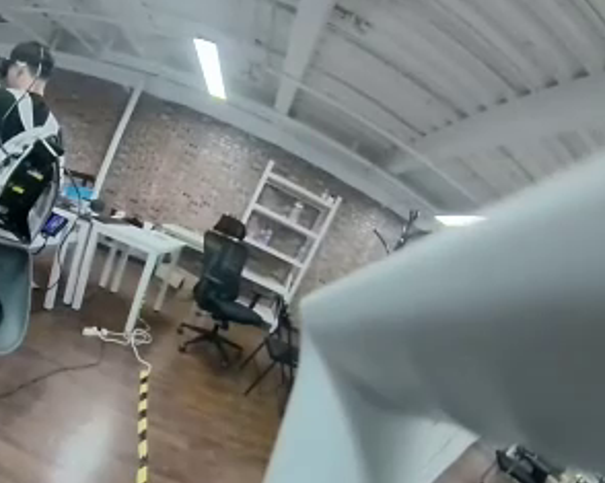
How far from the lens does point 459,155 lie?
2.98 meters

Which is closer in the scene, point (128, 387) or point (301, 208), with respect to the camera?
point (128, 387)

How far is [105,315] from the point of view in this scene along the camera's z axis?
7.604 feet

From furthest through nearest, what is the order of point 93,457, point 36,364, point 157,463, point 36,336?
1. point 36,336
2. point 36,364
3. point 157,463
4. point 93,457

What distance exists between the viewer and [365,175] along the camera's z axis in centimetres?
472.4

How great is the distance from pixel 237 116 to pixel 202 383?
3.59m

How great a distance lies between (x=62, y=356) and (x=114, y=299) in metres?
1.28

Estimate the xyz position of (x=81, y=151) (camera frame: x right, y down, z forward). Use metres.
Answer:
(-2.979, -1.461, 3.850)

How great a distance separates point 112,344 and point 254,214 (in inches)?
107.07

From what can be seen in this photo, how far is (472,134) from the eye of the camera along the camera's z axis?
2.70 meters

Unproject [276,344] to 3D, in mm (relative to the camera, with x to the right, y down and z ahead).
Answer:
(-195, 798, 2335)

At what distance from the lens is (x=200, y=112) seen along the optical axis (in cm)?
422.0

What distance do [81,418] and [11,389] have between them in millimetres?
417

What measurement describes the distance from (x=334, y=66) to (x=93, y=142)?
321.8 cm

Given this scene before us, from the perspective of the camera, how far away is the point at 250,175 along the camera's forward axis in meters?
4.45

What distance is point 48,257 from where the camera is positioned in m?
2.69

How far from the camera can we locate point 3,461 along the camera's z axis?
660 mm

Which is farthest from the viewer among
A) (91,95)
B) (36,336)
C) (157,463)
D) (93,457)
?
(91,95)

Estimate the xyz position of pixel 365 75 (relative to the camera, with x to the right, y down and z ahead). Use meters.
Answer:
(0.626, -1.656, 3.116)

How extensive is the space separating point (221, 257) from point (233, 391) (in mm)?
1250

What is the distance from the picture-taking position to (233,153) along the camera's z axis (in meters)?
4.38

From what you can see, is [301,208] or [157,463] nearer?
[157,463]

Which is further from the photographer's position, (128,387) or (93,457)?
(128,387)
